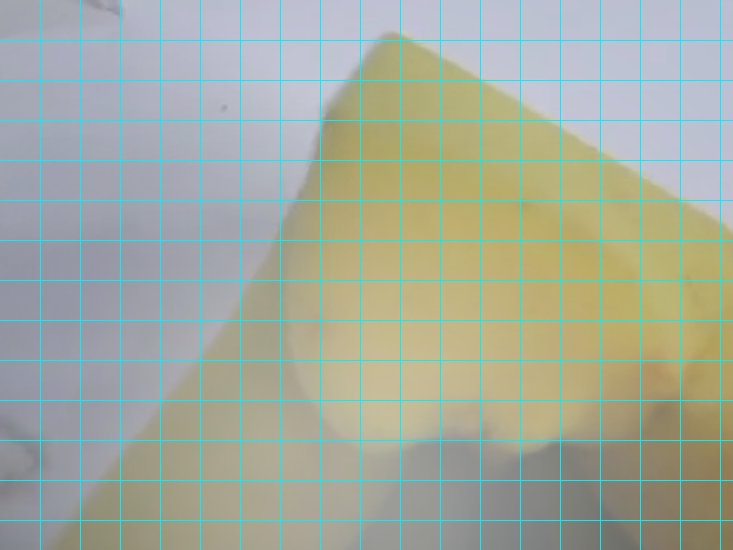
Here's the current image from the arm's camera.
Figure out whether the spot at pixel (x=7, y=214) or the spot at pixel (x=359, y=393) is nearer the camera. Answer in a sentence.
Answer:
The spot at pixel (x=359, y=393) sits closer.
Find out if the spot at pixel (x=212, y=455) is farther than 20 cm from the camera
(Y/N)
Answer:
N.
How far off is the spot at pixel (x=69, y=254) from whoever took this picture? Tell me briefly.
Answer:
Looks like 20.5 cm.
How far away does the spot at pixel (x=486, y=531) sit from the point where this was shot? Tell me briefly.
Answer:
Depth: 10.6 cm.
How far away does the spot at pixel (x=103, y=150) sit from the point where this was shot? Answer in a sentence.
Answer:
I'd estimate 21.6 cm.
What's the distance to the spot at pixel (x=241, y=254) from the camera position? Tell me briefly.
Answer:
Looks like 20.5 cm.
